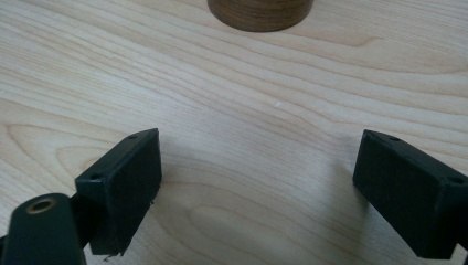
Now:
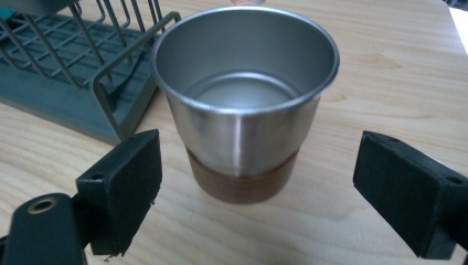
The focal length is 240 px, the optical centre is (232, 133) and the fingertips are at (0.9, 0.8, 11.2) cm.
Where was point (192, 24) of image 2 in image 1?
out of view
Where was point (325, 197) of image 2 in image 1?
[344, 29]
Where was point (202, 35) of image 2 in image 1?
out of view
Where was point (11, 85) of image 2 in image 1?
out of view
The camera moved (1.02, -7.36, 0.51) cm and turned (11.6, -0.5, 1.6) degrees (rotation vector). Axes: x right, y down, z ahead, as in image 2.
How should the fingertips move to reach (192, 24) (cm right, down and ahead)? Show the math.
In image 1: out of view, so can't triangulate
Estimated depth ≈ 11.7 cm
Right of the camera = (x - centre x) * depth / focal length = (192 - 232) * 11.7 / 240 = -1.9 cm
Down from the camera = (y - centre y) * depth / focal length = (24 - 133) * 11.7 / 240 = -5.3 cm
From the fingertips = (right, down, depth) - fingertips = (-1.9, -5.3, 11.7) - (0.9, 0.8, 11.2) = (-2.8, -6.1, 0.5) cm
If I closed now, would that point be between the fingertips? no
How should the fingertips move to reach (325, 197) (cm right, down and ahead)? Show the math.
In image 1: (344, 29)
Lens distortion: small
Corrected for the turn = (344, 29) rotated by (-11.6, 0.5, -1.6) degrees = (337, 80)
Parallax in y = 80 - 197 = -117 px
Pixels from centre = 80 - 133 = -53 px
Depth = (focal length * move down - pixels from centre * move ahead) / parallax = (240 * (-7.36) - (-53) * 0.51) / (-117) = (-1766.4 - (-27.03)) / (-117) = -1739.37 / (-117) = 14.9 cm
Right of the camera = (x - centre x) * depth / focal length = (325 - 232) * 14.9 / 240 = 5.8 cm
Down from the camera = (y - centre y) * depth / focal length = (197 - 133) * 14.9 / 240 = 4.0 cm
From the fingertips = (right, down, depth) - fingertips = (5.8, 4.0, 14.9) - (0.9, 0.8, 11.2) = (4.9, 3.2, 3.7) cm
If I closed now, would that point be between the fingertips? no
